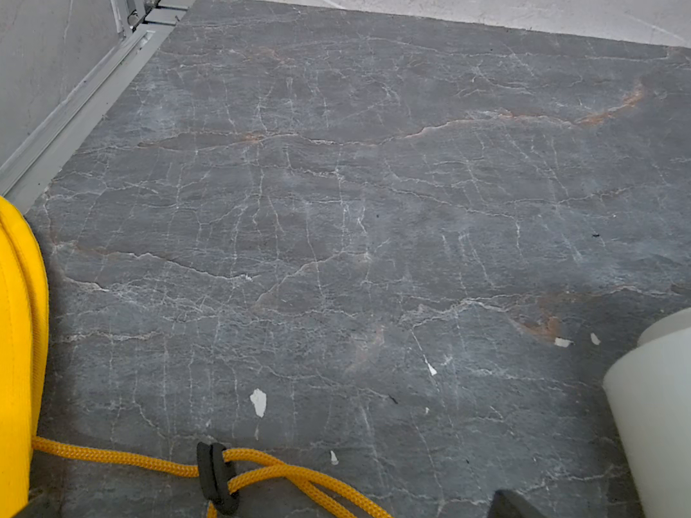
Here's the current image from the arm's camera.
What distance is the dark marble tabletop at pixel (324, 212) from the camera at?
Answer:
22.9 cm
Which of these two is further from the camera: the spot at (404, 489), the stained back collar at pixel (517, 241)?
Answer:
Not in view
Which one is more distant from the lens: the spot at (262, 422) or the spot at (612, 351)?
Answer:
The spot at (612, 351)
